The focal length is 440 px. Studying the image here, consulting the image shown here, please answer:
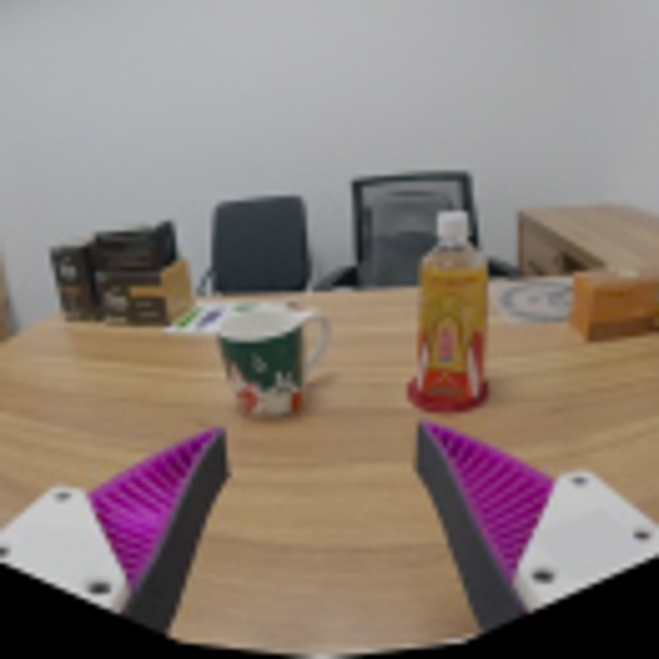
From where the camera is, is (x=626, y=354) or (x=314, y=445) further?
(x=626, y=354)

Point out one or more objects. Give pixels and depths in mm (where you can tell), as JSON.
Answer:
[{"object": "wooden table", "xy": [324, 530], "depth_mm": 294}, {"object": "clear bottle", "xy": [455, 319]}, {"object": "white paper cup", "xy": [264, 359], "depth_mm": 404}]

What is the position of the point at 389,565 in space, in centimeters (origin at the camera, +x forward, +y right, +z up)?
(25.8, 3.9, -15.8)

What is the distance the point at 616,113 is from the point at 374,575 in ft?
5.665

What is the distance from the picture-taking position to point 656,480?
263 mm

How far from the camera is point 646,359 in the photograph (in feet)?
1.404

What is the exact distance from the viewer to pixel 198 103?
1.643 metres

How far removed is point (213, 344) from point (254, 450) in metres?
0.259

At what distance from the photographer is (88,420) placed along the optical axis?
43.5 centimetres

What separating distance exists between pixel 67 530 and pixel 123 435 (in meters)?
0.375

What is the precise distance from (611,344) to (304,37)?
165.1 centimetres

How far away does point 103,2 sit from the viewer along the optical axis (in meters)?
1.454

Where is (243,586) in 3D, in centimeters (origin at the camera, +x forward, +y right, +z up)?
(24.8, -5.4, -17.1)

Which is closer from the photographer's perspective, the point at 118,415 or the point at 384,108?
the point at 118,415

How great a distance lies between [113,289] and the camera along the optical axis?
677 mm

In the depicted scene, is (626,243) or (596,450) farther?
(626,243)

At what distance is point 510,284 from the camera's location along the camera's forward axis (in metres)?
0.714

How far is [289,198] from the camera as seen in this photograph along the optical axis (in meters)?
1.614
